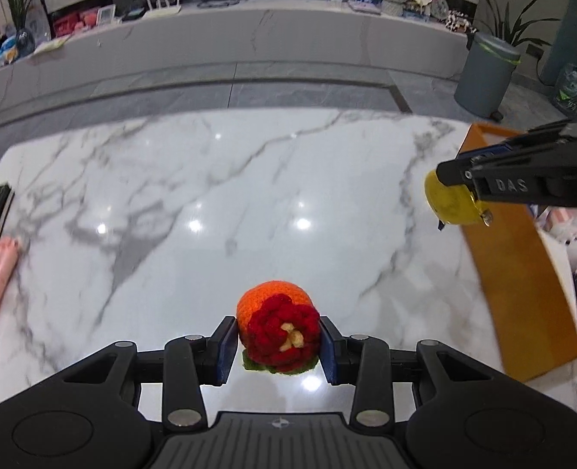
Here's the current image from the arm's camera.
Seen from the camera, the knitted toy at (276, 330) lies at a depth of 0.11 m.
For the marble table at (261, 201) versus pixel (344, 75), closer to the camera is the marble table at (261, 201).
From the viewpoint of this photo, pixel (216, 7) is 1.32 m away.
